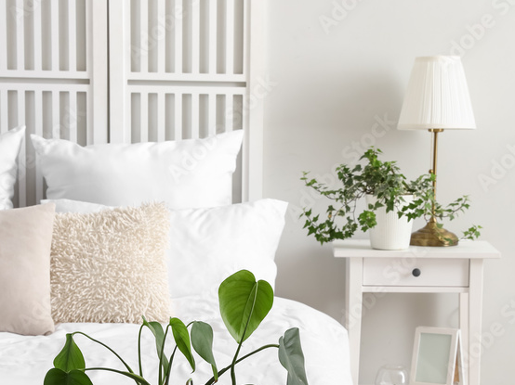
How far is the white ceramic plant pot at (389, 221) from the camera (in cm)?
287.9
